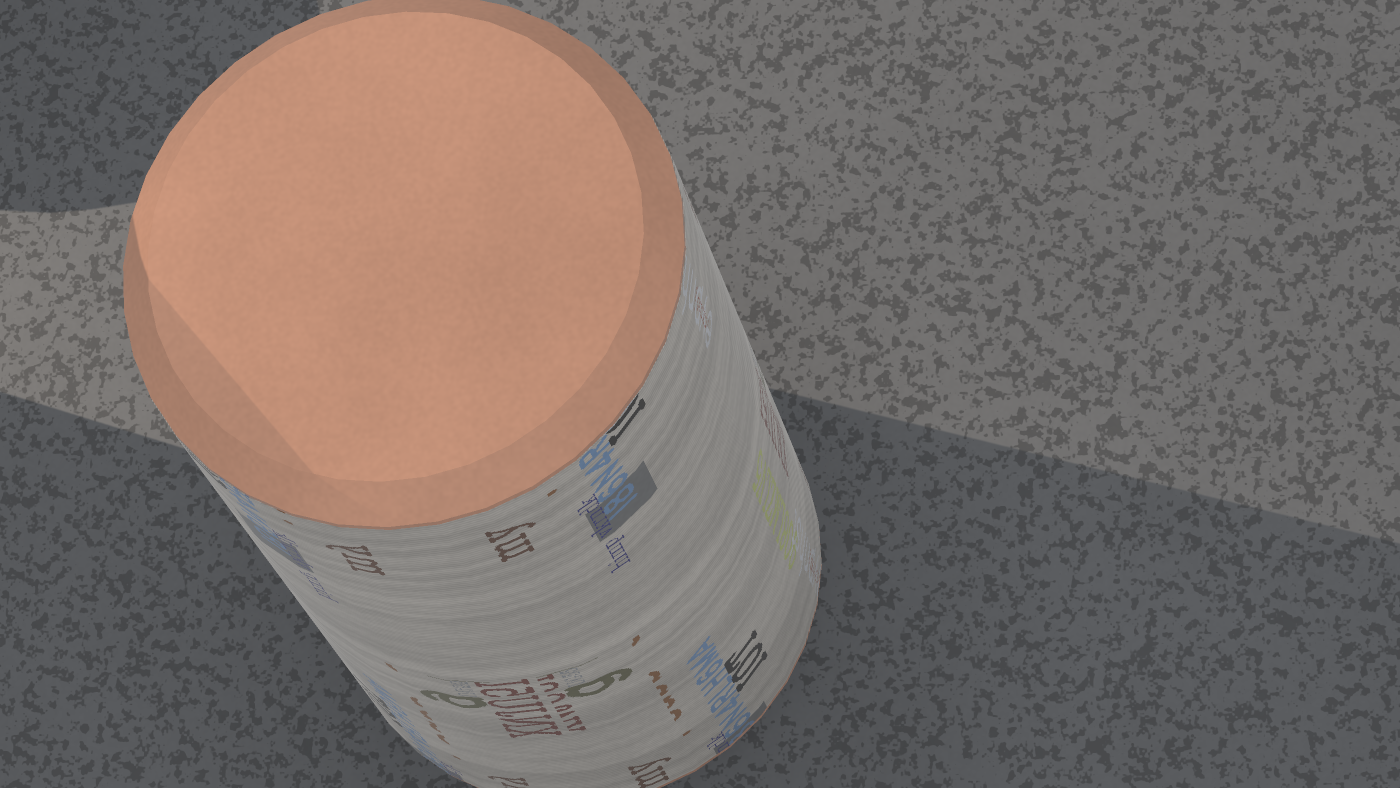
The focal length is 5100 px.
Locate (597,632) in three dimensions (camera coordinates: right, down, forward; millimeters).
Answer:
(-12, 29, 621)

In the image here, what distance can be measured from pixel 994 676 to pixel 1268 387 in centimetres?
5.4

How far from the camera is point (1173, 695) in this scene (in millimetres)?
676

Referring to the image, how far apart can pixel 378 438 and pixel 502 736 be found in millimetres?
87

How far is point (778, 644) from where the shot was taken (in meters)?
0.670

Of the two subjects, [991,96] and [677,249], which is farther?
[991,96]

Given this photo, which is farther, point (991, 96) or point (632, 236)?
point (991, 96)

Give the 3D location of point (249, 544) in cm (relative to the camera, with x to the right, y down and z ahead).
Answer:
(-6.2, 2.1, 70.5)

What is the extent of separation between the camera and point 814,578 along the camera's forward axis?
2.233 ft

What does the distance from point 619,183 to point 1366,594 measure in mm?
146

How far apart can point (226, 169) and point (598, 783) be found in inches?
4.71

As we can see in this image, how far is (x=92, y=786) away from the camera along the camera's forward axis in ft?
2.284

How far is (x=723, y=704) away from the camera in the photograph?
0.666 metres

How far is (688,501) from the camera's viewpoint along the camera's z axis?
610mm

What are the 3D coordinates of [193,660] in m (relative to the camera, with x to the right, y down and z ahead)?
(-0.070, 0.037, 0.700)

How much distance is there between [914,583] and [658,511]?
0.092 metres

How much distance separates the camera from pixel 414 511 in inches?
22.59

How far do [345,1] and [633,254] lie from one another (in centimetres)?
16.6

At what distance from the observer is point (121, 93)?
733 mm

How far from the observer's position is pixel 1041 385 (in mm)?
695
